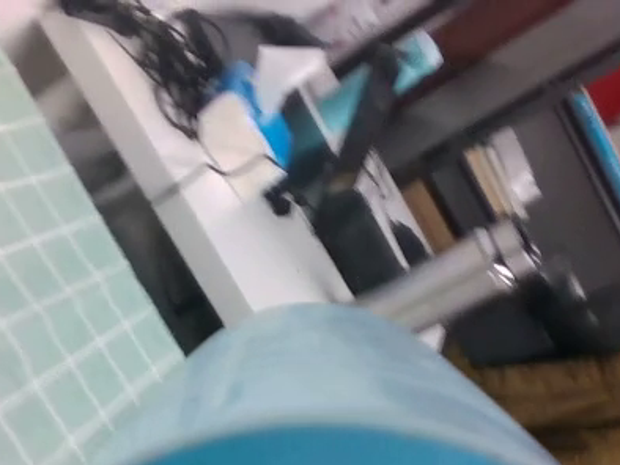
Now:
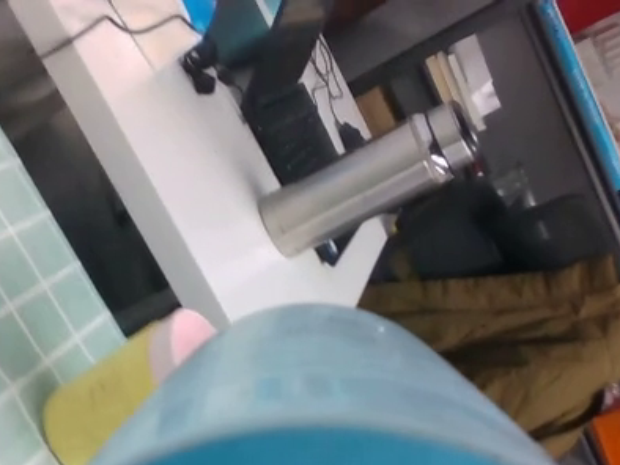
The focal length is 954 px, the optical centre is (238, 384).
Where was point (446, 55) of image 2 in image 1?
[483, 147]
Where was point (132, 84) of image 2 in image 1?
[225, 215]
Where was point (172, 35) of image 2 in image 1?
[258, 172]
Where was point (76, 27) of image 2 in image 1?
[180, 174]
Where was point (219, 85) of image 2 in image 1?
[294, 207]
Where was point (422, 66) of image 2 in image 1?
[463, 161]
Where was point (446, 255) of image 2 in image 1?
[499, 343]
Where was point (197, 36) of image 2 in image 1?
[280, 171]
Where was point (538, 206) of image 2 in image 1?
[588, 295]
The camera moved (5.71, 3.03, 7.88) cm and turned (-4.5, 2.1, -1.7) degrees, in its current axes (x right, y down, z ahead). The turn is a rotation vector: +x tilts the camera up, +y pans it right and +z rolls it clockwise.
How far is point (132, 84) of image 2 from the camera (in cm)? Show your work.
Match in image 1: (225, 215)
Lens distortion: small
With the camera's turn undone = (225, 215) rotated by (4.5, -2.1, 1.7) degrees = (196, 135)
Parallax in x = 196 - 132 = 64 px
Pixels from centre = 196 - 238 = -42 px
Depth = (focal length * move right - pixels from centre * move ahead) / parallax = (954 * 5.71 - (-42) * 7.88) / 64 = (5447.34 - (-330.96)) / 64 = 5778.3 / 64 = 90.3 cm
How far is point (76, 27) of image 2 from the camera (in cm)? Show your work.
Match in image 1: (180, 174)
Lens distortion: small
With the camera's turn undone = (180, 174) rotated by (4.5, -2.1, 1.7) degrees = (151, 91)
Parallax in x = 151 - 76 = 75 px
Pixels from centre = 151 - 238 = -87 px
Depth = (focal length * move right - pixels from centre * move ahead) / parallax = (954 * 5.71 - (-87) * 7.88) / 75 = (5447.34 - (-685.56)) / 75 = 6132.9 / 75 = 81.8 cm
